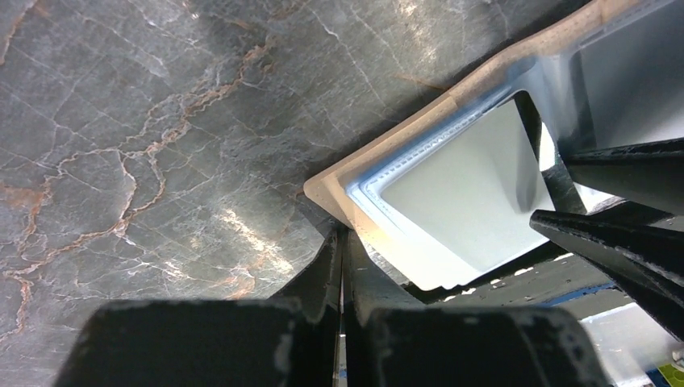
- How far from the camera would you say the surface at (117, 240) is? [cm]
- 12.9 centimeters
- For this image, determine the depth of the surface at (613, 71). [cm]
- 10.8 centimeters
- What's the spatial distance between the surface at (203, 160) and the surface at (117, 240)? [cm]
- 5.2 centimeters
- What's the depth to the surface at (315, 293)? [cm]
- 8.2 centimeters
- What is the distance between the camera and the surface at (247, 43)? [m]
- 0.088 meters
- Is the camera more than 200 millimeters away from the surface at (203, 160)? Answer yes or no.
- no
